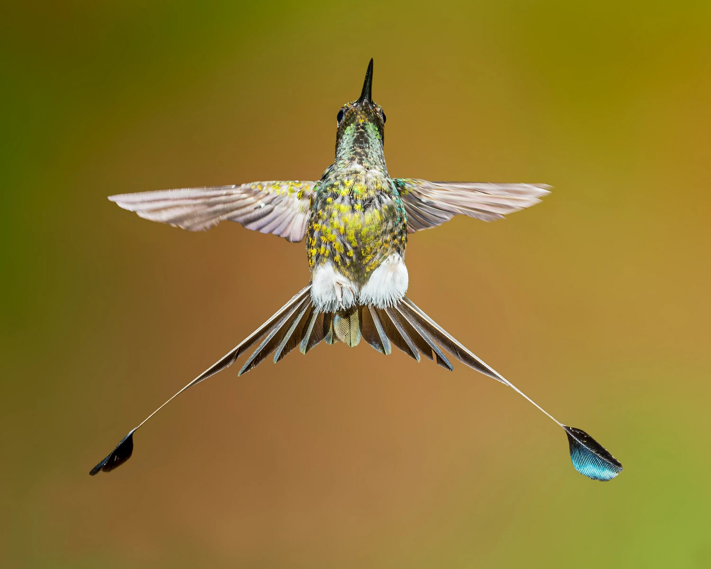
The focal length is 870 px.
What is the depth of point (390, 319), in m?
0.202
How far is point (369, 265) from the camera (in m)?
0.203
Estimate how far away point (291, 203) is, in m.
0.215
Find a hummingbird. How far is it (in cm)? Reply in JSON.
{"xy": [353, 258], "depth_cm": 20.3}
